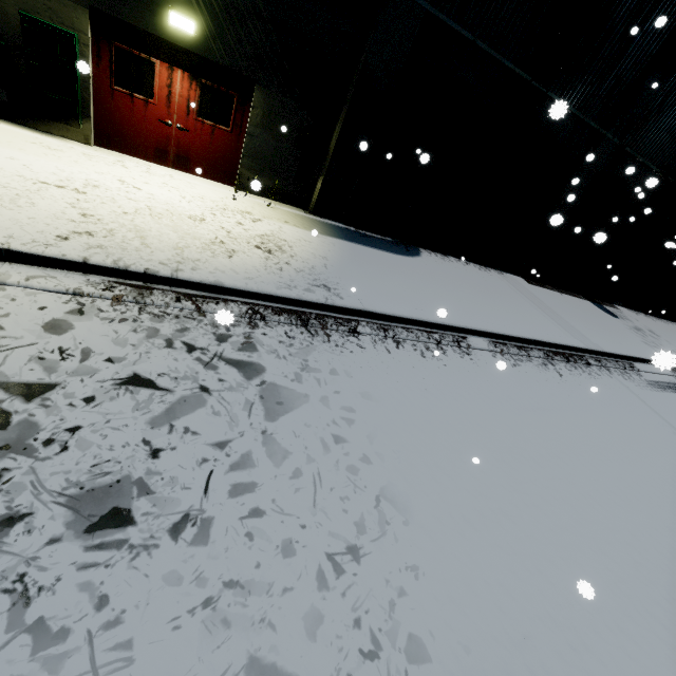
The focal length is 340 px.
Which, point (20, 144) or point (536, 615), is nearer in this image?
point (536, 615)

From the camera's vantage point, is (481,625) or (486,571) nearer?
(481,625)

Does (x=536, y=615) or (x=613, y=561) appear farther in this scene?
(x=613, y=561)

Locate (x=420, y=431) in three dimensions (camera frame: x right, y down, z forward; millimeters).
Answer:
(1143, 1289, 4660)

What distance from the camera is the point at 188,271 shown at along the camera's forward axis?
16.2 feet

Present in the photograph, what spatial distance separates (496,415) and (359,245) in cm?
539

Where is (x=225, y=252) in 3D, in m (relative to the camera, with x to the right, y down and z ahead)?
(-1.96, -1.48, 5.90)

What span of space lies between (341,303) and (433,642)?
455 centimetres

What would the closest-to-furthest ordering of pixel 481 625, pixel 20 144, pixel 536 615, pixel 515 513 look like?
pixel 481 625 → pixel 536 615 → pixel 515 513 → pixel 20 144

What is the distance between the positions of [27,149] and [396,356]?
24.9 feet

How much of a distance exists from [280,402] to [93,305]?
2597mm

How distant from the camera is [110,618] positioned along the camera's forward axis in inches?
86.0

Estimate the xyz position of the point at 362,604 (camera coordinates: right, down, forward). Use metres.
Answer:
(0.20, 2.20, 2.78)

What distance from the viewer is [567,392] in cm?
744

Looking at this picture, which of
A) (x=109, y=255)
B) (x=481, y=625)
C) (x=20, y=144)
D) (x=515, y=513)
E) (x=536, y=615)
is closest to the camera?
(x=481, y=625)

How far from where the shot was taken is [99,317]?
160 inches

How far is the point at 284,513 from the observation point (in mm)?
3107

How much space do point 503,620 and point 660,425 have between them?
784cm

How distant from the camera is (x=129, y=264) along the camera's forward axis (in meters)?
4.57

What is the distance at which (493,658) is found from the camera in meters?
2.84

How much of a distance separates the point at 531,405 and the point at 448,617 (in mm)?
4540

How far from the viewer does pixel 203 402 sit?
3.70 m

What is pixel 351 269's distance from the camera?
24.4 feet
